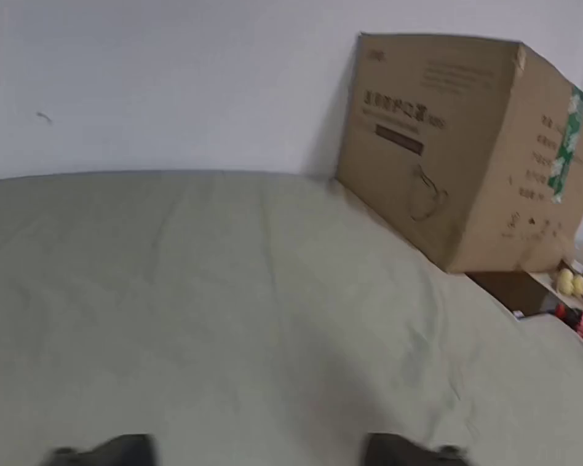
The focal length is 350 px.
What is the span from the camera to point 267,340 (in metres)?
0.425

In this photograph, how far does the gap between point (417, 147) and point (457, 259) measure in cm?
28.7

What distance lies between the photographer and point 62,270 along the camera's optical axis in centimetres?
46.8

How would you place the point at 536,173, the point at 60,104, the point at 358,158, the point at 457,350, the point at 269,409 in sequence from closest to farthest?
1. the point at 269,409
2. the point at 457,350
3. the point at 536,173
4. the point at 60,104
5. the point at 358,158

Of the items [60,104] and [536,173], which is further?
[60,104]

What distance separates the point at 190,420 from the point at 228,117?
2.926 feet

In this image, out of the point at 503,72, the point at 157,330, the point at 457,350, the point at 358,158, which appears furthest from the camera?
the point at 358,158

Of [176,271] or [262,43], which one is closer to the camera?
[176,271]

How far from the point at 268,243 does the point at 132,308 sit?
300 mm

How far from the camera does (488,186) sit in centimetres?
63.3

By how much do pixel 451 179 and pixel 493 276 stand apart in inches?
10.14

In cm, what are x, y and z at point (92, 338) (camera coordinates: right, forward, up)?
(-24.2, 36.3, -12.3)

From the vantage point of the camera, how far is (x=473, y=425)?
1.142 feet

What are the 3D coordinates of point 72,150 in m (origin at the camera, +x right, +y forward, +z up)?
(-0.629, 0.875, 0.264)

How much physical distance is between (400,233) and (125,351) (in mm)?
693

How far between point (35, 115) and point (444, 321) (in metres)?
1.123

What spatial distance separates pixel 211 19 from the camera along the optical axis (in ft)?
2.811

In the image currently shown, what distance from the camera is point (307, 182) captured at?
1072mm

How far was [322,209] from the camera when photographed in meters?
0.883

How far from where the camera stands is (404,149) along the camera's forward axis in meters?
0.861

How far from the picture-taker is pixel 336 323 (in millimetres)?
484

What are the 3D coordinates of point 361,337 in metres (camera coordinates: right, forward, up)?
(0.099, 0.464, -0.143)

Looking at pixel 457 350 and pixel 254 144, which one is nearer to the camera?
pixel 457 350
